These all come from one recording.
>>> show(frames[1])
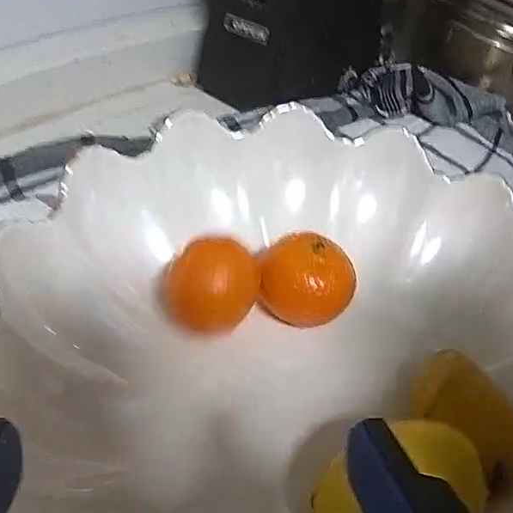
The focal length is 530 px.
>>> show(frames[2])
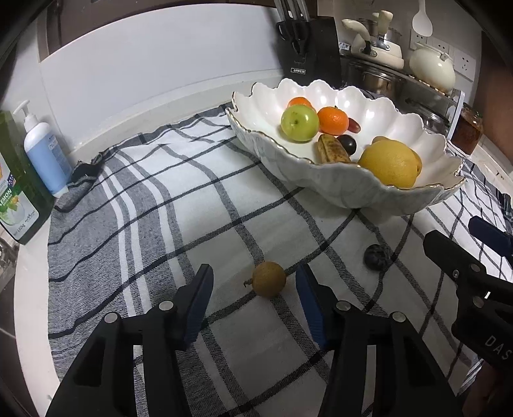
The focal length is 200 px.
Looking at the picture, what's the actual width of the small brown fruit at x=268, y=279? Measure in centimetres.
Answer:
2.2
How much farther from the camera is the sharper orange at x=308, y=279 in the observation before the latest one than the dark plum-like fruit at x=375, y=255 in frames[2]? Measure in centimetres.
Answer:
11.1
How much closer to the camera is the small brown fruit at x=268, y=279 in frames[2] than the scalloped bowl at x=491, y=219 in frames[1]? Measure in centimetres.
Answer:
13.7
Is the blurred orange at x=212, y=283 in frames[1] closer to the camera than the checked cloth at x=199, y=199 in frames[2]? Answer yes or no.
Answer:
no
